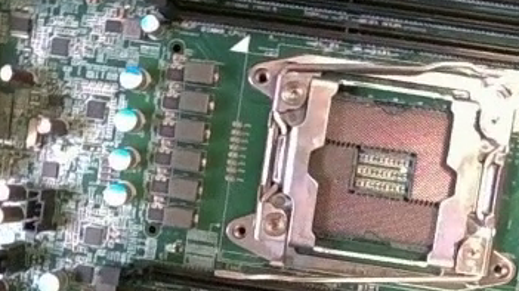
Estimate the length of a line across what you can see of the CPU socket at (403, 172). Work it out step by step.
Physical size ≈ 8.2 cm
Endpoints: (265, 158), (500, 182)
Size in the image = sqrt((500 - 265)^2 + (182 - 158)^2) = 236 px
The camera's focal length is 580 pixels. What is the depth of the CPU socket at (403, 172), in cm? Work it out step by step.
Depth = focal length * physical size / size in the image = 580 * 8.2 / 236 = 20.2 cm
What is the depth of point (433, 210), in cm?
20.4
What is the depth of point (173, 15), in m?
0.203
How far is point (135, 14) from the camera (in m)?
0.210
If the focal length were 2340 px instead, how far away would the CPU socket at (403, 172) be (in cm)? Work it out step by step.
Depth = focal length * physical size / size in the image = 2340 * 8.2 / 236 = 81.3 cm
